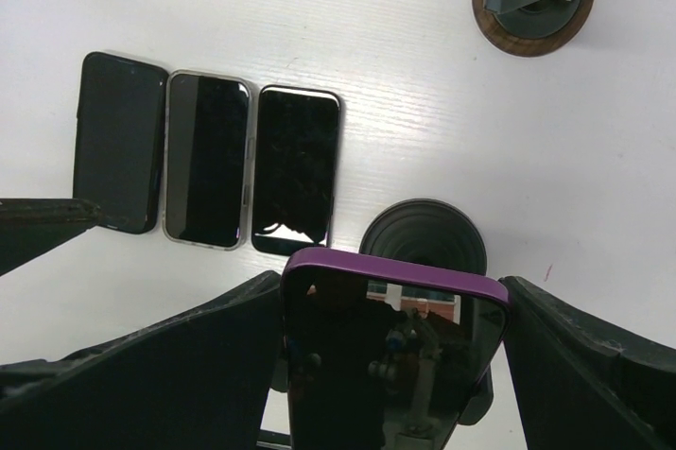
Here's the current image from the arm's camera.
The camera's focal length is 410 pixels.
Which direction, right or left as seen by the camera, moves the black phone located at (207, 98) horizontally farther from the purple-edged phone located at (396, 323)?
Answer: Left
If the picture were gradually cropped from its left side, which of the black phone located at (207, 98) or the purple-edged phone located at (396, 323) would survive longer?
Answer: The purple-edged phone
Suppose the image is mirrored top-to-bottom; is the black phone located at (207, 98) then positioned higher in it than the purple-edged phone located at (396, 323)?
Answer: No
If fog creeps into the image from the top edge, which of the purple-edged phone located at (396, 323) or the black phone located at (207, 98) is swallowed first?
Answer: The black phone
